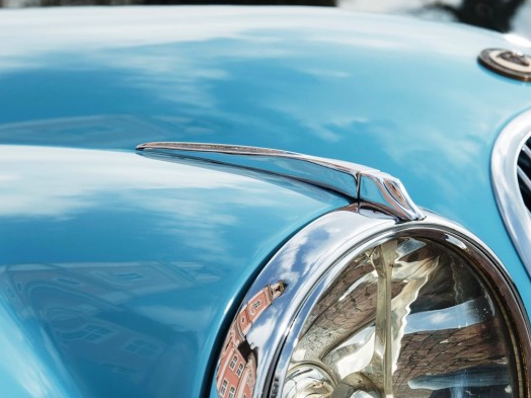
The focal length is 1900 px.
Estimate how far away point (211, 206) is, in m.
0.926
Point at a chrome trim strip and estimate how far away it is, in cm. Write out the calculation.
Position in the image: (300, 171)
Edges: (138, 145), (422, 213)
Size in pixels = sqrt((422 - 138)**2 + (213 - 145)**2) = 292 px
Physical size ~ 14.4 cm
Distance from the camera = focal length * physical size / size in pixels = 1900 * 14.4 / 292 = 93.7 cm
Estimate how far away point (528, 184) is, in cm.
117.2
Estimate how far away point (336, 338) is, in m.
0.873
